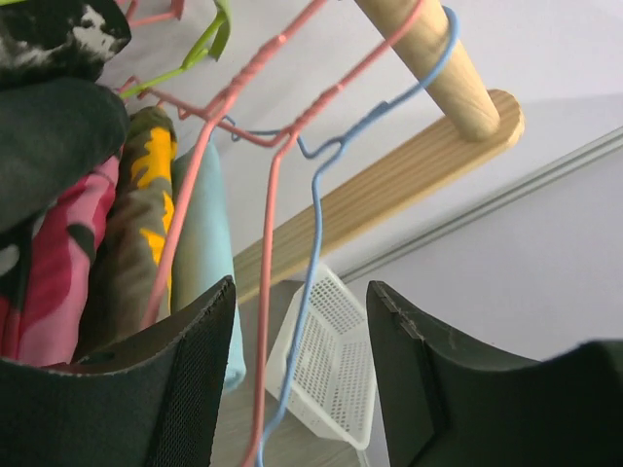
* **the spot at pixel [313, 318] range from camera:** 98.0 centimetres
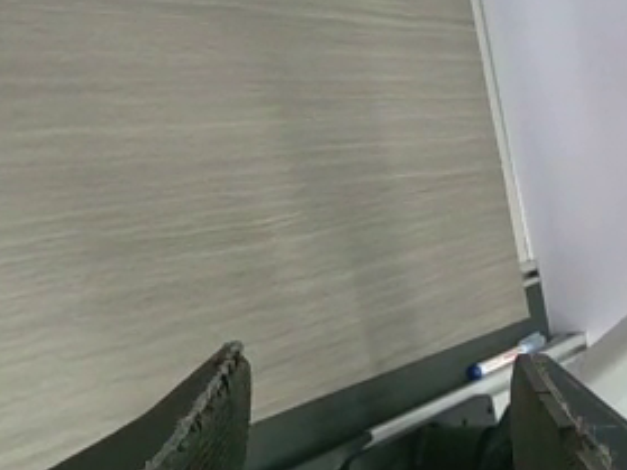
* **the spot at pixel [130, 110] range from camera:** 56.1 centimetres
